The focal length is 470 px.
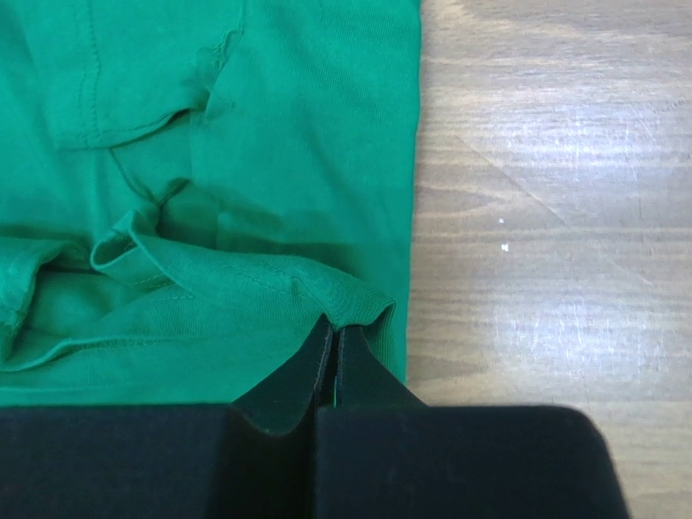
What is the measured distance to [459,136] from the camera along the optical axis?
0.18m

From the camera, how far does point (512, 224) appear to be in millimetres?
188

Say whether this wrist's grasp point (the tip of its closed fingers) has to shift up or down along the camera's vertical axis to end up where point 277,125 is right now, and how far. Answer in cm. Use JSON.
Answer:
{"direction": "up", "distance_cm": 7.4}

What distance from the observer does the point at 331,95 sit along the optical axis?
0.18m

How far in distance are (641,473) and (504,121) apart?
164 mm

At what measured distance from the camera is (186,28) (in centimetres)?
18.9

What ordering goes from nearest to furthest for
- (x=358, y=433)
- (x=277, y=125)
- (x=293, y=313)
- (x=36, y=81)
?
(x=358, y=433) → (x=293, y=313) → (x=277, y=125) → (x=36, y=81)

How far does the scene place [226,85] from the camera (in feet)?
0.62

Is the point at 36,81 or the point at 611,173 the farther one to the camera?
the point at 36,81

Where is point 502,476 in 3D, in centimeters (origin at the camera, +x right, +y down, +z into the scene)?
(1.0, 1.4, 3.0)

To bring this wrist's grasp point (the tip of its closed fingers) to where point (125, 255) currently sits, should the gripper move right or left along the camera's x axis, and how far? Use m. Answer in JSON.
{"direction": "left", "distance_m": 0.088}

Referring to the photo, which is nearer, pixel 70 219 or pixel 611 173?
pixel 611 173

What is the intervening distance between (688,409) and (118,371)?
24.0 cm

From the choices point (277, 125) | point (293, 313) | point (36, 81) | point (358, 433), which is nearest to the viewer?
point (358, 433)

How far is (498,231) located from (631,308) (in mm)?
62

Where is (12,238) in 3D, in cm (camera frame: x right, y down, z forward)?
(-14.4, -0.9, 20.4)

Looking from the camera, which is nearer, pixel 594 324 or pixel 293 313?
pixel 293 313

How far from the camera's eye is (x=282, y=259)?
0.16 metres

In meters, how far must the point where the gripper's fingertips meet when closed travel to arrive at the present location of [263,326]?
0.04

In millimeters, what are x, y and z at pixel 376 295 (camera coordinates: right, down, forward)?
(10, 12, 149)

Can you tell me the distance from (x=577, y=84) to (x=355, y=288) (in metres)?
0.12

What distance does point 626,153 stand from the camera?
0.17 meters

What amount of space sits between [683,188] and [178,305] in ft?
0.65

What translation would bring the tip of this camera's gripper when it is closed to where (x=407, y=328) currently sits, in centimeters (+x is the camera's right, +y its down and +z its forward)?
(2.8, 0.9, 5.5)

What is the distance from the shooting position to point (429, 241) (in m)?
0.20

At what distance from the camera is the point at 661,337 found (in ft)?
0.61

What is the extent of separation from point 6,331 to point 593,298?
240 mm
